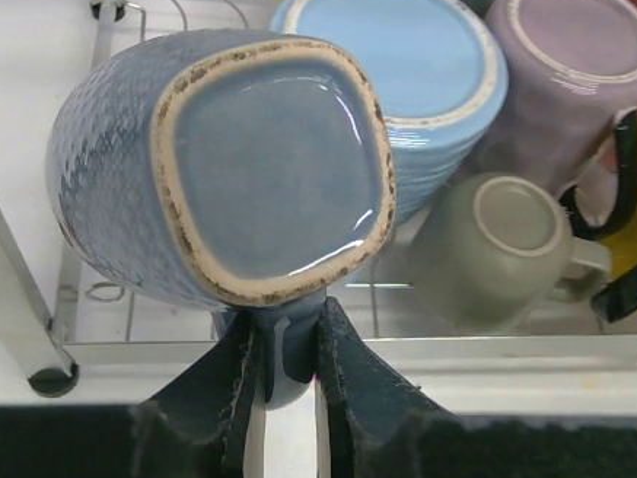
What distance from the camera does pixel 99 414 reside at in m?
0.034

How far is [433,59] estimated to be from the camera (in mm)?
239

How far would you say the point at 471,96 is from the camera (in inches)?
9.02

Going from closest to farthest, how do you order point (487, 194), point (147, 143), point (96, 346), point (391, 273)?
point (147, 143), point (96, 346), point (487, 194), point (391, 273)

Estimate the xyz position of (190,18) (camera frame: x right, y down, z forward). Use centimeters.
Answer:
(-9.2, -15.9, 40.7)

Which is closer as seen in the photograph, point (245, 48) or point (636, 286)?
point (245, 48)

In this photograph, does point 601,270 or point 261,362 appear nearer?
point 261,362

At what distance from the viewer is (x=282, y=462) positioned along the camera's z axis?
0.270 m

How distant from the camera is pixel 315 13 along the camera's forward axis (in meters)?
0.239

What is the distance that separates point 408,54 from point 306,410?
0.571 feet

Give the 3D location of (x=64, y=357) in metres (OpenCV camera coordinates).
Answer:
(-0.115, 0.054, 0.255)

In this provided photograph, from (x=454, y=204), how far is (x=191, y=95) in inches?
6.55

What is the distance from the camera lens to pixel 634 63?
9.95 inches

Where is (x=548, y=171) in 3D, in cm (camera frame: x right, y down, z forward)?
(11.0, -3.3, 27.7)

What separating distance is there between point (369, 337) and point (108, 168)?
0.729ft

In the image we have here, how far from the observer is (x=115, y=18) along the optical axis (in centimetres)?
39.1

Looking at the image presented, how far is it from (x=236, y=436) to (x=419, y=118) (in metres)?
0.175

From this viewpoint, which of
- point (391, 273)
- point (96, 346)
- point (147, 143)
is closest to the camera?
point (147, 143)

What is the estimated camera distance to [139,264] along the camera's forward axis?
11.4cm

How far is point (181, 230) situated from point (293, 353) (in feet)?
0.134

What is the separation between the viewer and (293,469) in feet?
0.884

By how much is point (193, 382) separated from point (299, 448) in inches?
7.95

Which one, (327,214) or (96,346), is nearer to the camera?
(327,214)
